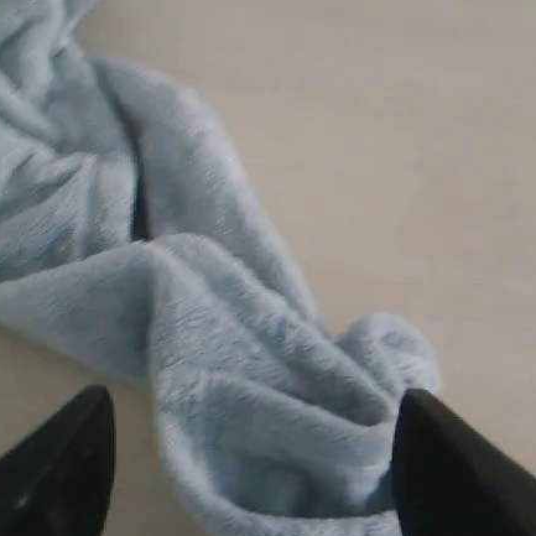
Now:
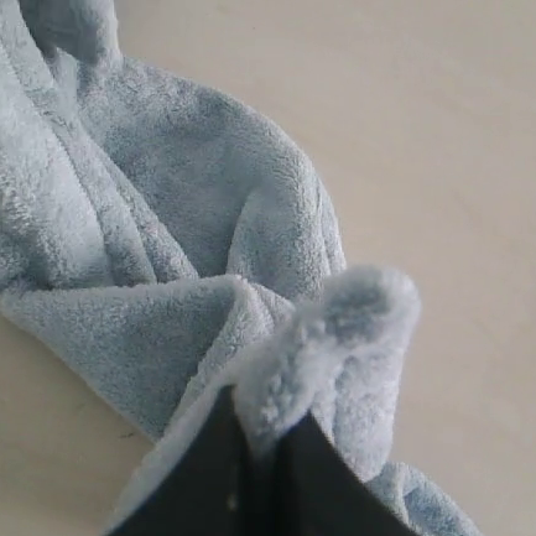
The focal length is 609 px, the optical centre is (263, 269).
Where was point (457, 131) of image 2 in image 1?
[332, 19]
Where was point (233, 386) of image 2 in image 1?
moved
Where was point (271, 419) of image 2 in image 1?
moved
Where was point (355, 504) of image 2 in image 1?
on the gripper
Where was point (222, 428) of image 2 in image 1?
on the gripper
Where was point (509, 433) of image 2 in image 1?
[430, 283]
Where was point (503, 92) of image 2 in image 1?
out of view
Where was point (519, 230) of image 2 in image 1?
[409, 98]
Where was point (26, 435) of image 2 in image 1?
out of view
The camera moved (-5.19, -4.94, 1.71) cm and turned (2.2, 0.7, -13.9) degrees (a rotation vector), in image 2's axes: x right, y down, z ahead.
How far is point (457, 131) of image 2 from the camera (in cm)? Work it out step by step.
In image 1: (332, 19)
Lens distortion: small
With the camera's turn undone = (332, 19) rotated by (-2.2, -0.7, 13.9) degrees = (378, 69)
Disparity in x = 378 - 457 = -79 px
Pixels from centre = 378 - 263 = 115 px
Depth = (focal length * move right - pixels from centre * move ahead) / disparity = (609 * (-5.19) - 115 * 1.71) / (-79) = (-3160.71 - 196.65) / (-79) = -3357.36 / (-79) = 42.5 cm
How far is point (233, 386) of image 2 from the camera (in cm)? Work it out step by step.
In image 1: it moved, so can't triangulate
Estimated depth: about 11.2 cm
